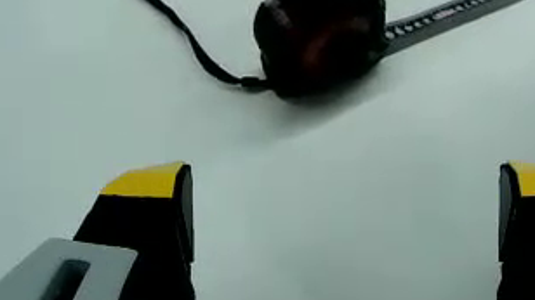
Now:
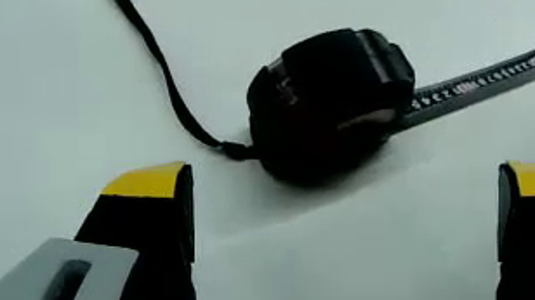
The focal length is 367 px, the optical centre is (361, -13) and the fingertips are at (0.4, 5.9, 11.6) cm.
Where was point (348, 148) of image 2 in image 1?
[341, 64]
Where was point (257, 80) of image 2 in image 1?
[258, 15]
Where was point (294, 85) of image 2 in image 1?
[286, 10]
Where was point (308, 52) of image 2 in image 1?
out of view
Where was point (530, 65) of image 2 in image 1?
out of view
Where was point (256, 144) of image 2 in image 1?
[266, 74]
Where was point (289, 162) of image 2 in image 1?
[294, 82]
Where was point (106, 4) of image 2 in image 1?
out of view
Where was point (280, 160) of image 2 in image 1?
[286, 81]
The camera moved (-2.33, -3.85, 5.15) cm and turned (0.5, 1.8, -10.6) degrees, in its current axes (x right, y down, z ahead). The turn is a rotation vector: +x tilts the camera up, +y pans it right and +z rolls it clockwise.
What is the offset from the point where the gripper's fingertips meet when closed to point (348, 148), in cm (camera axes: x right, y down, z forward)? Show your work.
Match in image 1: (341, 64)
Lens distortion: too large to triangulate
Estimated depth ≈ 18.8 cm
Right of the camera ≈ -0.7 cm
Down from the camera ≈ 8.8 cm
Offset = (right, down, depth) - fingertips = (-0.7, 8.8, 18.8) - (0.4, 5.9, 11.6) = (-1.1, 2.9, 7.2) cm
Between the fingers? no
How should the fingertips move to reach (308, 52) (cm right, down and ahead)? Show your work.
Match in image 1: out of view, so can't triangulate
Estimated depth ≈ 16.1 cm
Right of the camera = (x - centre x) × depth / focal length = (308 - 361) × 16.1 / 367 = -2.3 cm
Down from the camera = (y - centre y) × depth / focal length = (52 - (-13)) × 16.1 / 367 = 2.9 cm
Offset = (right, down, depth) - fingertips = (-2.3, 2.9, 16.1) - (0.4, 5.9, 11.6) = (-2.7, -3.0, 4.5) cm
Between the fingers? no
